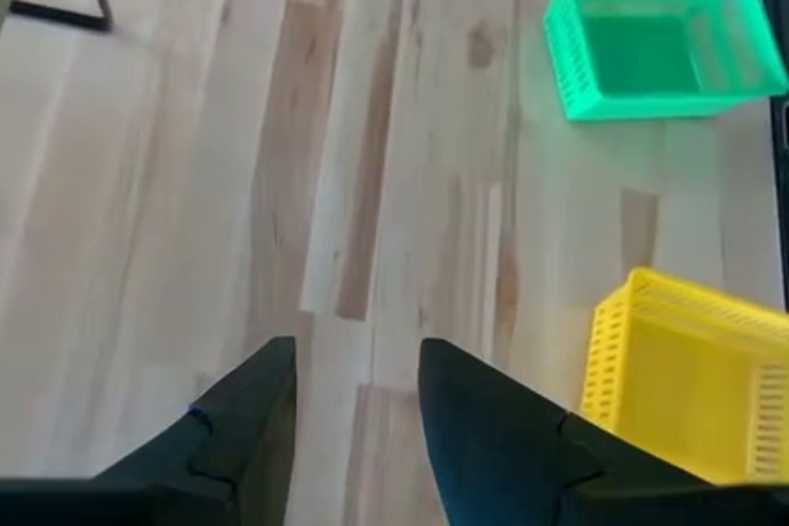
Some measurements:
1. How should I move, left or right, to get my gripper in line with the yellow basket at (716, 386)? Tell me briefly.
right
2. What forward advance puts the fingertips level with the yellow basket at (716, 386)? Answer in a sentence.
It's 25.6 centimeters.
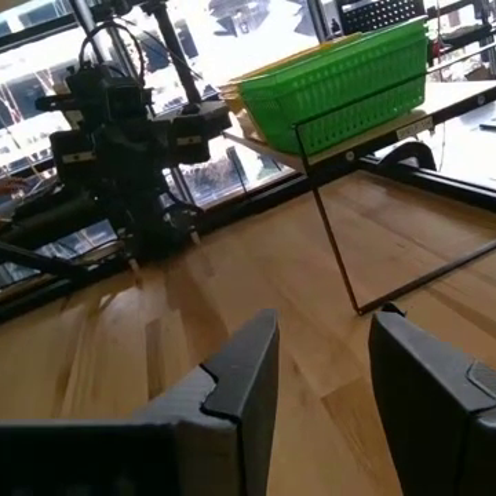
3. How should I move, left or right, to get my gripper in line with the green basket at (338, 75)? Tell me briefly.
right
4. What forward advance puts the fingertips level with the green basket? Answer in a sentence.
It's 28.3 centimeters.
